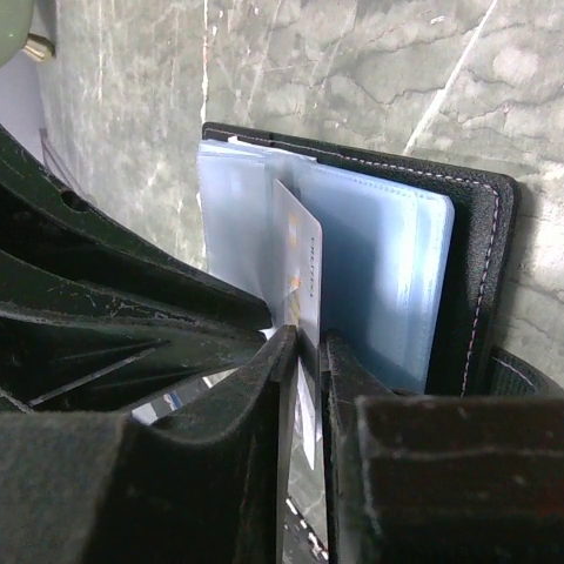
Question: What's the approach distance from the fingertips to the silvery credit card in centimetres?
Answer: 1.9 cm

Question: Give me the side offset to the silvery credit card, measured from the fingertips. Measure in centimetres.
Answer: Left 0.6 cm

